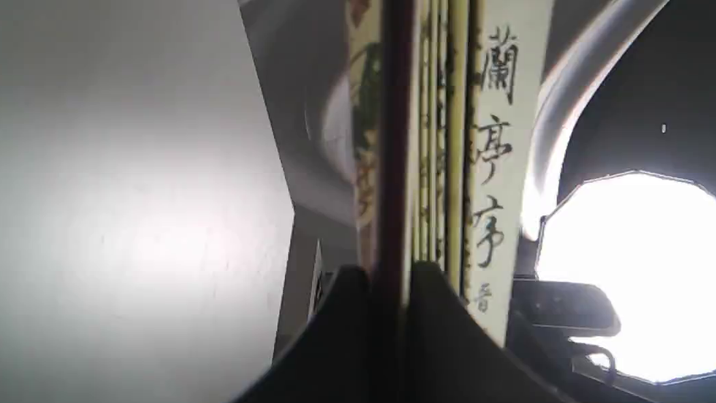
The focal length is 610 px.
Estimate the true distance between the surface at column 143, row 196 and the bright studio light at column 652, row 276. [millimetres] 2652 mm
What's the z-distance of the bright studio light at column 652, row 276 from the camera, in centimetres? 258.4 cm
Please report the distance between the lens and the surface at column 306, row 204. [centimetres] 249.6 cm
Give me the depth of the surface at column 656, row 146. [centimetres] 377.2 cm
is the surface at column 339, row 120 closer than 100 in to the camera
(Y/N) Y
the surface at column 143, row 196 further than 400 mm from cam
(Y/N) N
